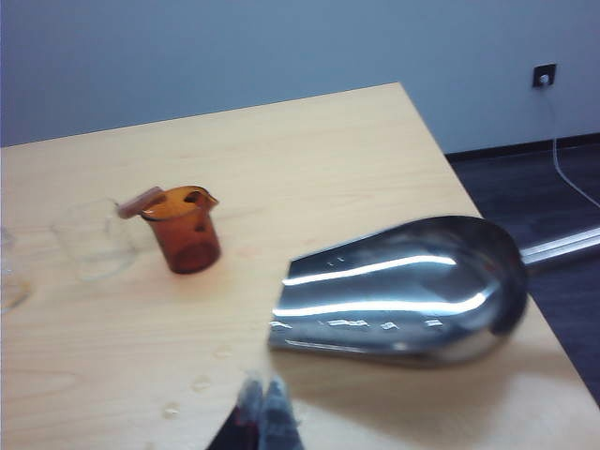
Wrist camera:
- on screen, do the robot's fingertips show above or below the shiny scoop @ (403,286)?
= Below.
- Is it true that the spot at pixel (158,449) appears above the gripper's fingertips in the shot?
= Nope.
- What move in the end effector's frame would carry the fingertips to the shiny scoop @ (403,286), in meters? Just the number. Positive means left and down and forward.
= -0.073, 0.108, 0.166
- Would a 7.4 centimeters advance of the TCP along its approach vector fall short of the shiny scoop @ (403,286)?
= Yep.
